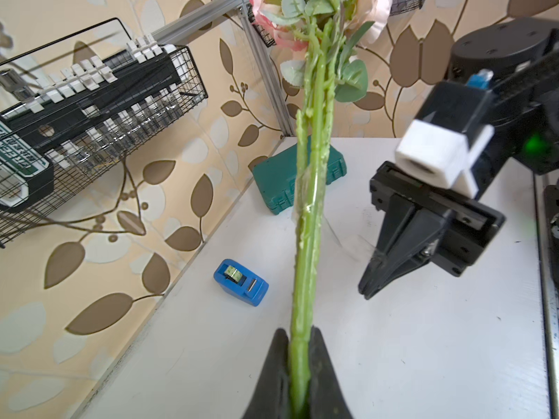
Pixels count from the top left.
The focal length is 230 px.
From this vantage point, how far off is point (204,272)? Roughly 0.616 meters.
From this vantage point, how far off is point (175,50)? Roughly 0.402 meters.
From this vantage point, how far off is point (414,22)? Roughly 0.537 meters.
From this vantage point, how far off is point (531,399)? Roughly 0.269 meters.
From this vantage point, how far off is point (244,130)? Roughly 0.773 meters.
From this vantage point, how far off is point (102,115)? Roughly 0.370 meters.
